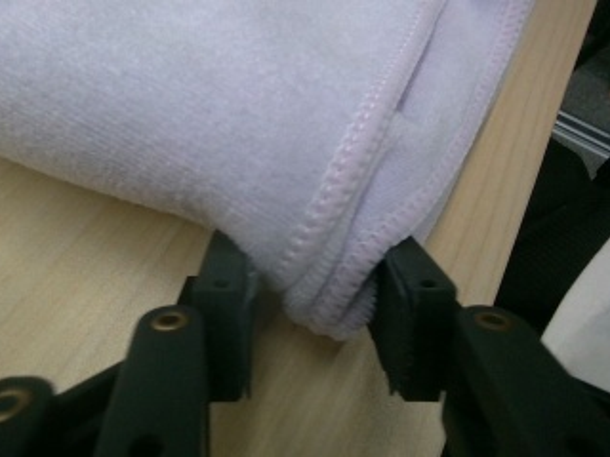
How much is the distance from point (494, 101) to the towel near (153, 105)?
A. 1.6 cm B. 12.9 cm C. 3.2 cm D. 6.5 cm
B.
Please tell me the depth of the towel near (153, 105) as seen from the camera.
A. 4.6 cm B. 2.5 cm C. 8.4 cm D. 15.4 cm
C.
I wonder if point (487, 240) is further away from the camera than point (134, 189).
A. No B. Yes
B.
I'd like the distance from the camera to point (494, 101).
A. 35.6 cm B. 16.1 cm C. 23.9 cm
B.
